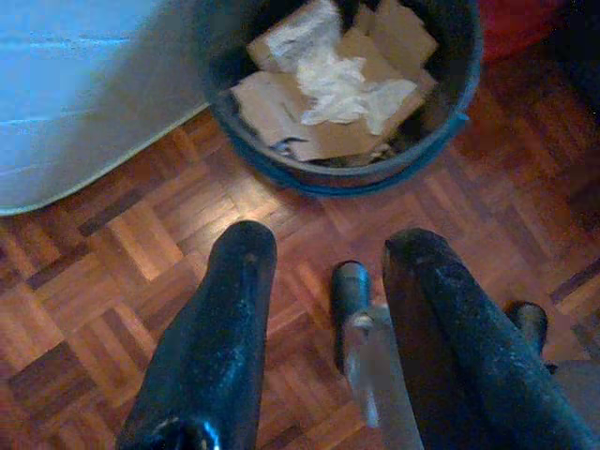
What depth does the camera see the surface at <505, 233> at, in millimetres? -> 626 millimetres
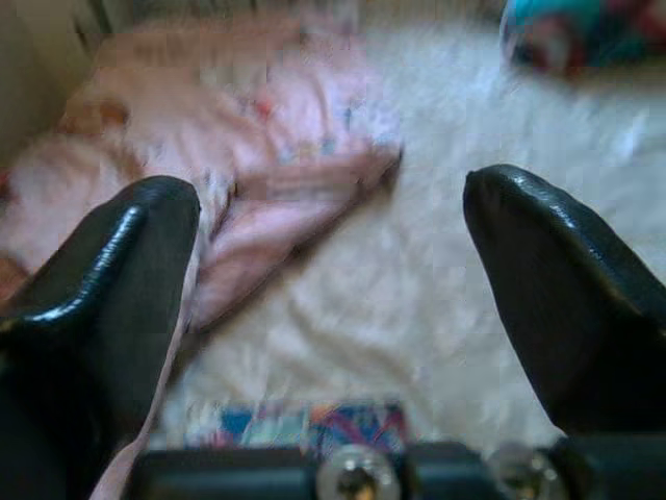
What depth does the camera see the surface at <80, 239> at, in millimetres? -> 66 millimetres
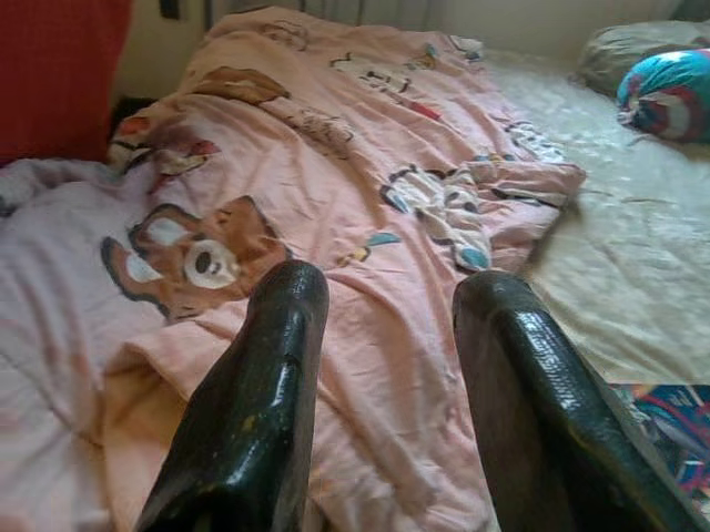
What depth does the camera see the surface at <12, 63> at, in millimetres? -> 276 millimetres
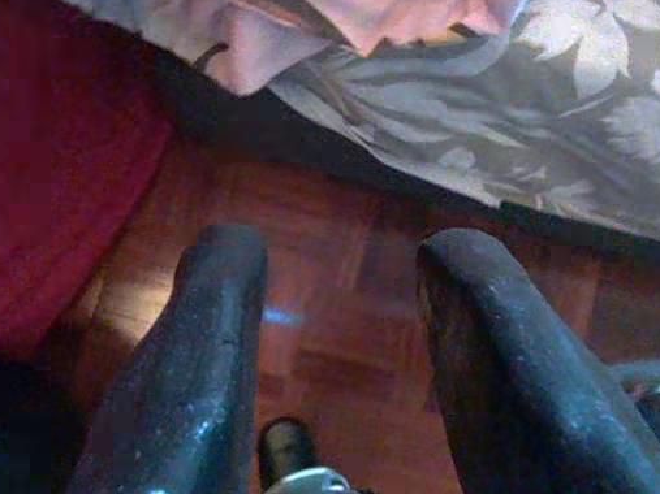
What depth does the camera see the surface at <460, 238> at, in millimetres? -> 90 millimetres
